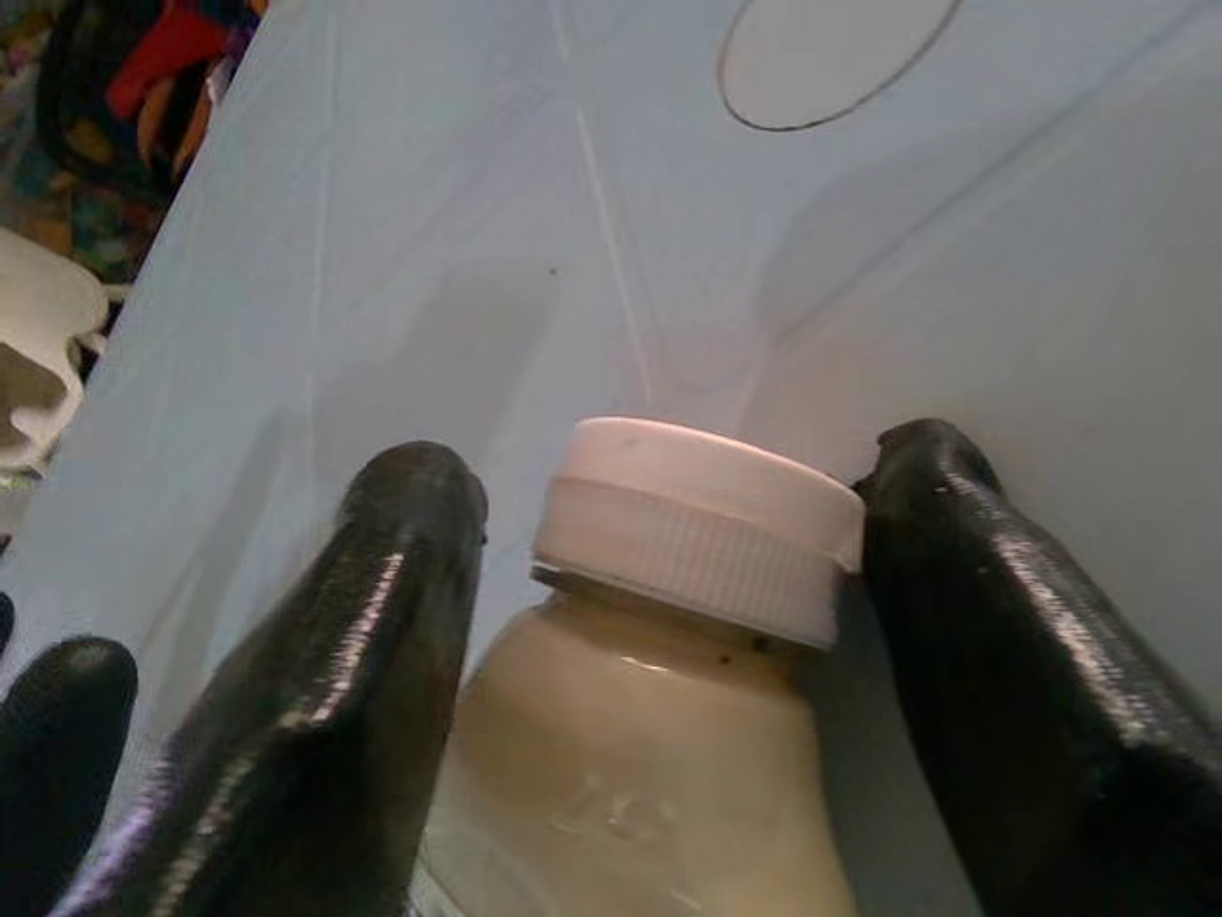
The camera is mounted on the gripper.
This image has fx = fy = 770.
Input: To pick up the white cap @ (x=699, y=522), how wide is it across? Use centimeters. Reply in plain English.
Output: The white cap @ (x=699, y=522) is approximately 1.9 centimeters in width.
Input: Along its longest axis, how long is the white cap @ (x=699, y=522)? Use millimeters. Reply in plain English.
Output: Based on the photo, the length of the white cap @ (x=699, y=522) is estimated at 38 millimeters.
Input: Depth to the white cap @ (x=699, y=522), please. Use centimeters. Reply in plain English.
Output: Looking through the camera, the white cap @ (x=699, y=522) is about 8.3 centimeters away.
